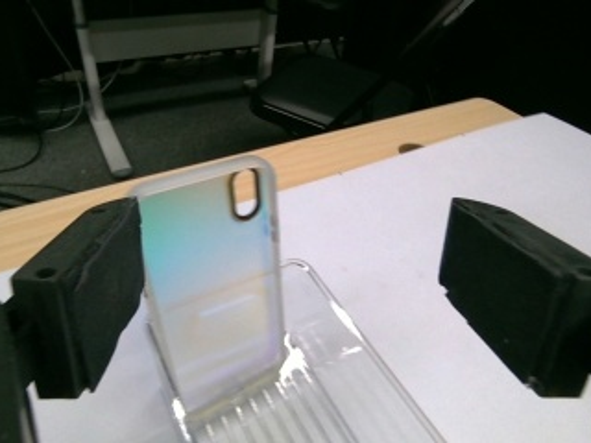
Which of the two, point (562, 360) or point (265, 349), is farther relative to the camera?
point (265, 349)

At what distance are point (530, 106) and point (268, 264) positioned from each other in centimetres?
126.4

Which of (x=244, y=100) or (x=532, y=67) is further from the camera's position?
(x=244, y=100)

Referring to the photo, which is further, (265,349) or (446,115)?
(446,115)

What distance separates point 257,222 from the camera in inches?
8.23

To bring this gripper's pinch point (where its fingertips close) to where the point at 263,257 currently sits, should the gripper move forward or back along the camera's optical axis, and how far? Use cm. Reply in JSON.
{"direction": "forward", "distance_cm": 11.0}

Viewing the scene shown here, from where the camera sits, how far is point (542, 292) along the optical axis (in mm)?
76

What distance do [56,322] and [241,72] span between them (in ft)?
7.204

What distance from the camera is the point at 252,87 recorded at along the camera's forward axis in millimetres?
1974

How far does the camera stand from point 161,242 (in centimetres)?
18.0

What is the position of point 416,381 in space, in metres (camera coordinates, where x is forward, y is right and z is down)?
(0.278, 0.081, 0.108)

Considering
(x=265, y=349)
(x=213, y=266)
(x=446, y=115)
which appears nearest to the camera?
(x=213, y=266)

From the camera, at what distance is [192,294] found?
0.203 m

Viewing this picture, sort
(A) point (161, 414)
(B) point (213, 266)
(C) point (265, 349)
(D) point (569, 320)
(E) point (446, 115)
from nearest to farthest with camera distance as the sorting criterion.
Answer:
(D) point (569, 320), (B) point (213, 266), (A) point (161, 414), (C) point (265, 349), (E) point (446, 115)

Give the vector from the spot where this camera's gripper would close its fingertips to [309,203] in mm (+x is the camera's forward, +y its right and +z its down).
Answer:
(284, 11, -19)

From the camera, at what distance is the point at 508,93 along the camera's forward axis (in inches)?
49.67

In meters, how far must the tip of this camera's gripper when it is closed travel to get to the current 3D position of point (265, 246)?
0.109

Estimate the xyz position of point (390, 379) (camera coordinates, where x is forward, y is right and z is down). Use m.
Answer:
(0.199, 0.046, 0.077)

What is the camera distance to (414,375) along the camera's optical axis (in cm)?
28.0

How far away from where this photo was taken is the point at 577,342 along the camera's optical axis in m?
0.075

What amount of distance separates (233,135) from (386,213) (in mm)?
1350

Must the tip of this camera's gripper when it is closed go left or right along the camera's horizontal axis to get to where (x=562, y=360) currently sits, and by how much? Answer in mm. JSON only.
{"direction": "right", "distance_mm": 47}

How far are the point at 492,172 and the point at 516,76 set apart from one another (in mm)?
937

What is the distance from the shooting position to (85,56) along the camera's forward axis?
4.388ft

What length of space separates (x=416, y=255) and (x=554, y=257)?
0.967 feet

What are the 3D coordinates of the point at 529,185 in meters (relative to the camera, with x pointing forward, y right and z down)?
(0.473, 0.264, -0.041)

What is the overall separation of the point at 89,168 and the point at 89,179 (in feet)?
0.211
